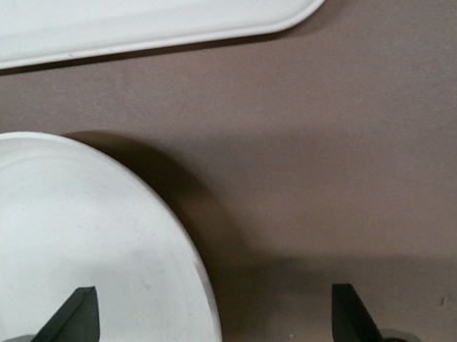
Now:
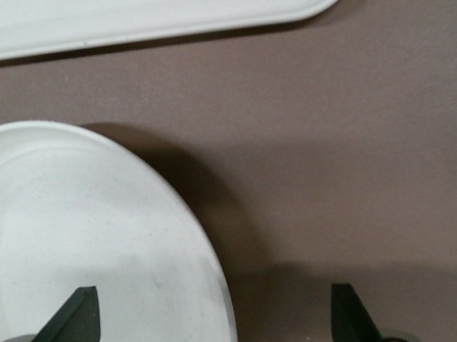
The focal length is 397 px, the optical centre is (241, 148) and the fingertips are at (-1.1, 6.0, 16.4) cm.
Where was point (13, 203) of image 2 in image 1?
[6, 209]
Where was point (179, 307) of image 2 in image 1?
[168, 308]
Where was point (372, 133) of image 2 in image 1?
[349, 139]
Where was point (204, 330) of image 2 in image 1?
[192, 329]
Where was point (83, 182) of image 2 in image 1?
[72, 188]
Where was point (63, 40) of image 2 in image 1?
[49, 51]
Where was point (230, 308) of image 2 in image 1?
[214, 309]
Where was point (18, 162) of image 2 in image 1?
[9, 170]
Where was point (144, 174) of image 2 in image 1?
[130, 182]
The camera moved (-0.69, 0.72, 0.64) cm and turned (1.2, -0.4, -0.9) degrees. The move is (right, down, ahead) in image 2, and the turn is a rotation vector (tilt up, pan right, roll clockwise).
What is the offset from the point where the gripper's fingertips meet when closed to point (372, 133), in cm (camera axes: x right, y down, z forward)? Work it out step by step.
Match in image 1: (349, 139)
Lens distortion: small
With the camera's turn undone = (349, 139) rotated by (-1.2, 0.4, 0.9) degrees = (352, 149)
Disparity in x = 352 - 372 = -20 px
Pixels from centre = 352 - 241 = 111 px
Depth = (focal length · move right - pixels from centre · move ahead) / disparity = (397 · (-0.69) - 111 · 0.64) / (-20) = (-273.93 - 71.04) / (-20) = -344.97 / (-20) = 17.2 cm
Right of the camera = (x - centre x) · depth / focal length = (372 - 241) · 17.2 / 397 = 5.7 cm
Down from the camera = (y - centre y) · depth / focal length = (133 - 148) · 17.2 / 397 = -0.6 cm
From the fingertips = (right, down, depth) - fingertips = (5.7, -0.6, 17.2) - (-1.1, 6.0, 16.4) = (6.8, -6.6, 0.8) cm
Between the fingers? no
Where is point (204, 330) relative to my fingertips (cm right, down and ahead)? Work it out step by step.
Match in image 1: (192, 329)
Lens distortion: small
With the camera's turn undone = (192, 329) rotated by (-1.2, 0.4, 0.9) degrees = (191, 338)
Disparity in x = 191 - 204 = -13 px
Pixels from centre = 191 - 241 = -50 px
Depth = (focal length · move right - pixels from centre · move ahead) / disparity = (397 · (-0.69) - (-50) · 0.64) / (-13) = (-273.93 - (-32)) / (-13) = -241.93 / (-13) = 18.6 cm
Right of the camera = (x - centre x) · depth / focal length = (204 - 241) · 18.6 / 397 = -1.7 cm
Down from the camera = (y - centre y) · depth / focal length = (330 - 148) · 18.6 / 397 = 8.5 cm
From the fingertips = (right, down, depth) - fingertips = (-1.7, 8.5, 18.6) - (-1.1, 6.0, 16.4) = (-0.6, 2.5, 2.2) cm
Between the fingers? no
